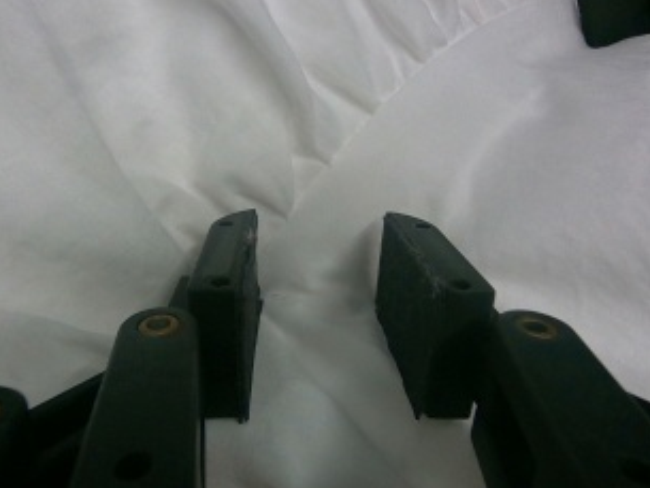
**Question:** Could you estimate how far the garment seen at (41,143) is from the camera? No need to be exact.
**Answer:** About 11 centimetres

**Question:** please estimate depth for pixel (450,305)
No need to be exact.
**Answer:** About 8 centimetres

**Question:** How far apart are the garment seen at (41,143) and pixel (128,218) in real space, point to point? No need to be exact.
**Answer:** About 3 centimetres

